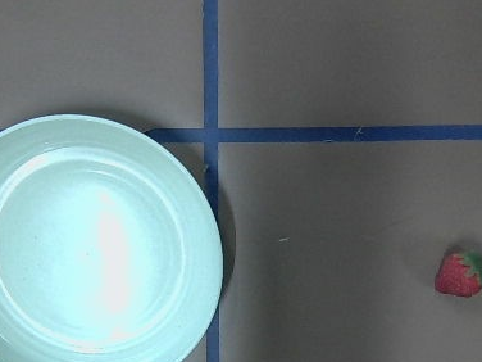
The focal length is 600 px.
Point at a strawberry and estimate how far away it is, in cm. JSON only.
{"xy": [464, 270], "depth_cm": 39.3}
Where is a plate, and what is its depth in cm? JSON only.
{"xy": [80, 261], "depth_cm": 42.6}
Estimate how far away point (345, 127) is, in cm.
40.2
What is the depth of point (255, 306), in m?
0.435
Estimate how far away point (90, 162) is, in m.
0.405
